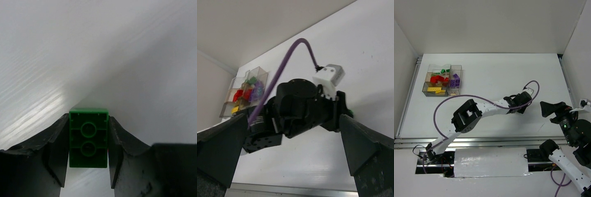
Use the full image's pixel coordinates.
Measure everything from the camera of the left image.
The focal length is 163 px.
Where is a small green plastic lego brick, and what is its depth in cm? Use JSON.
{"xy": [88, 138], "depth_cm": 13.1}
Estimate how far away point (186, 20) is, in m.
0.143
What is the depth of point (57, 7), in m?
0.139
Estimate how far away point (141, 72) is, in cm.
14.7
